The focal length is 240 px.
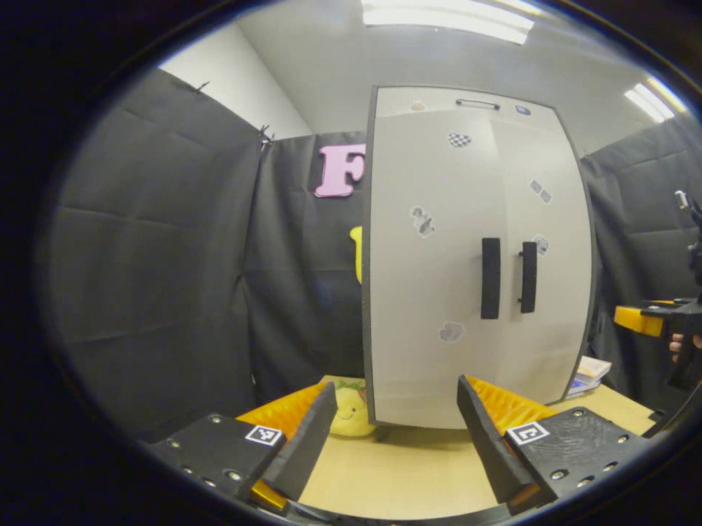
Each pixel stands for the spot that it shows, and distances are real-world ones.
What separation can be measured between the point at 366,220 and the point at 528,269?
0.333 meters

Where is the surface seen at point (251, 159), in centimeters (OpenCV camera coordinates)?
(-57.3, -63.1, 108.3)

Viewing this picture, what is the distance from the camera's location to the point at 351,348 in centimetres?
104.4

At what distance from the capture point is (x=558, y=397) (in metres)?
0.326

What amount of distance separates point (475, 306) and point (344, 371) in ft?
2.954

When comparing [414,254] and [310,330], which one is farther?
[310,330]

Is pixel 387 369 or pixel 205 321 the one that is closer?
pixel 387 369

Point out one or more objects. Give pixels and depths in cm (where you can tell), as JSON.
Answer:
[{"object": "shoe cabinet", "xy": [433, 292], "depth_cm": 40.6}, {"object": "table", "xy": [397, 475]}]

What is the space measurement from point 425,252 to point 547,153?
0.410m

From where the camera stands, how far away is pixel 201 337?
0.780 meters

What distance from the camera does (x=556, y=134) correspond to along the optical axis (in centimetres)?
32.1

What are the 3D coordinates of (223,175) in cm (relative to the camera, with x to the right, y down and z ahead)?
(-63.1, -46.3, 92.6)

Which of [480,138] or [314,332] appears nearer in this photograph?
[480,138]

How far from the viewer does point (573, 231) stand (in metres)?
0.328

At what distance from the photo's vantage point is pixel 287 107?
192.0cm

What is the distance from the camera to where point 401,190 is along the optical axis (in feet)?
1.409

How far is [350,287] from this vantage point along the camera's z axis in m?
1.033

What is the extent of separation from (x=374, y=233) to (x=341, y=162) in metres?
0.788
